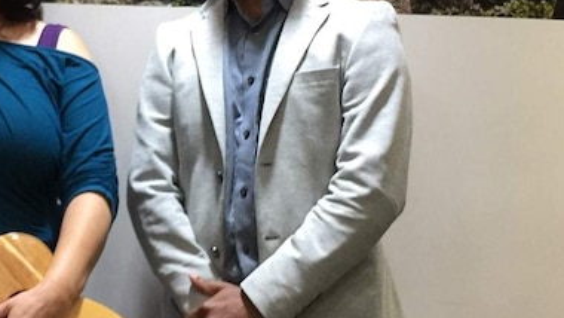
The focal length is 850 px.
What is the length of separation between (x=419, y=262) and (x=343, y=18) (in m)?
0.80

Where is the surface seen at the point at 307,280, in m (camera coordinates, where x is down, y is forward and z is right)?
(0.20, 1.46, 0.04)

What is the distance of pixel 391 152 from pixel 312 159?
0.44 feet

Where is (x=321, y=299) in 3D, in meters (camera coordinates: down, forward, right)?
(0.25, 1.54, 0.07)

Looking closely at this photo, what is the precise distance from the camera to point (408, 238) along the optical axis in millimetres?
2143

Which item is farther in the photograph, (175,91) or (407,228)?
(407,228)

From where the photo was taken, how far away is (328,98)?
1537mm

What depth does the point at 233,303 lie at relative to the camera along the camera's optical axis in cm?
147

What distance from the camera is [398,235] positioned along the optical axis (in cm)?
213

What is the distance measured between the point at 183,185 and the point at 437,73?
2.64ft

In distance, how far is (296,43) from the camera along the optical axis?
1.55 m

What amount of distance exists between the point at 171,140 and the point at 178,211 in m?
0.15

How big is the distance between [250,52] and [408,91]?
0.97 ft

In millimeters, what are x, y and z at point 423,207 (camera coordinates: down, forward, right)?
(116, 2146, 335)

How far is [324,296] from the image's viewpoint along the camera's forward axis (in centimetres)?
154

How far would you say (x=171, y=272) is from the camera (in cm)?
152

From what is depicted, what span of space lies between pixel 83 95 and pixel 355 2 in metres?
0.53

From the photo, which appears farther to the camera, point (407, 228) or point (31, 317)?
point (407, 228)

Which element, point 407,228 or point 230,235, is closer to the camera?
point 230,235

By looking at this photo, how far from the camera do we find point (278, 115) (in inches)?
60.6

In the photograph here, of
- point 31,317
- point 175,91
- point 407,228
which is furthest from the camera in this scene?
point 407,228

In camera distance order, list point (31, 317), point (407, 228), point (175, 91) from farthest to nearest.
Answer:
point (407, 228) → point (175, 91) → point (31, 317)

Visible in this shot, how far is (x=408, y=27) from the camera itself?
2.11 meters
